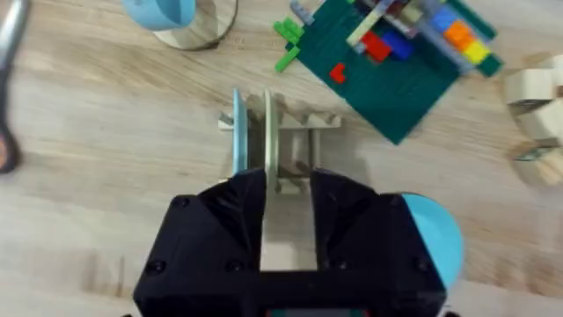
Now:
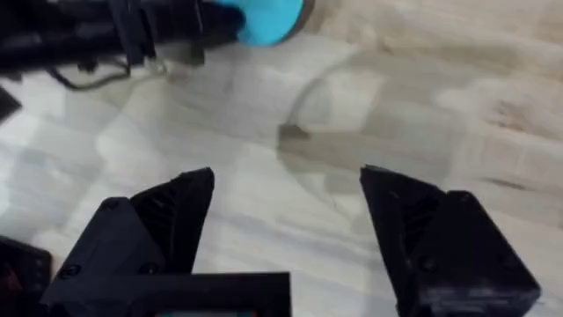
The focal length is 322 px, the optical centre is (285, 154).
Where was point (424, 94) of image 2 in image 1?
out of view
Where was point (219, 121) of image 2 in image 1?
out of view
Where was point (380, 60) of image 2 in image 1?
[535, 302]
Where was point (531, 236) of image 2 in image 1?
out of view
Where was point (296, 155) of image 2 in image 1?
out of view
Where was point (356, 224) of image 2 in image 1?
out of view
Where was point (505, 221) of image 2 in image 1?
out of view
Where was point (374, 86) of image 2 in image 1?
out of view
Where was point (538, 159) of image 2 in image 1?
out of view
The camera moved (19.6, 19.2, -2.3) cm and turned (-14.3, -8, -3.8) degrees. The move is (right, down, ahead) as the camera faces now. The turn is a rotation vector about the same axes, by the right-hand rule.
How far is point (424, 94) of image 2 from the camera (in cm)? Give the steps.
Match in image 1: out of view, so can't triangulate
Estimated depth ≈ 35.0 cm
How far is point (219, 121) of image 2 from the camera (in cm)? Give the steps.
Match in image 1: out of view, so can't triangulate
Estimated depth ≈ 39.4 cm
